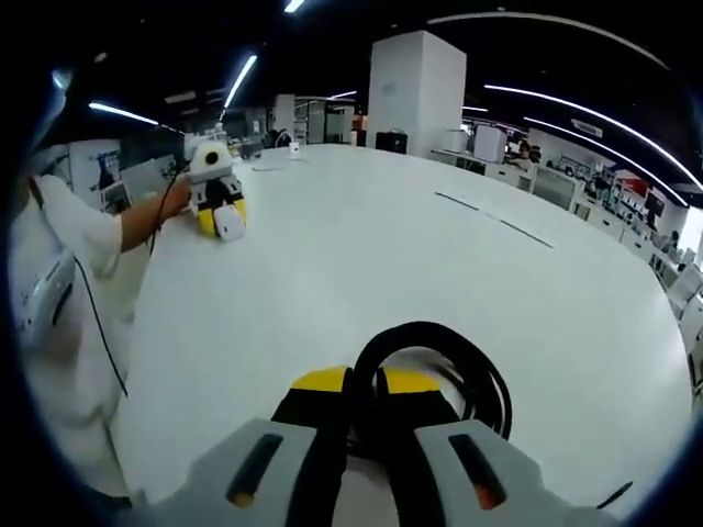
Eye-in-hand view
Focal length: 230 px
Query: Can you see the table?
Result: Yes
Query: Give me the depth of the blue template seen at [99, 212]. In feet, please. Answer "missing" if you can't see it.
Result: missing
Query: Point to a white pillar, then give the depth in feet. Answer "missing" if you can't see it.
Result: [412, 82], 7.3 feet
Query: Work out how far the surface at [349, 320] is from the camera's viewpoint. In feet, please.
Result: 0.6
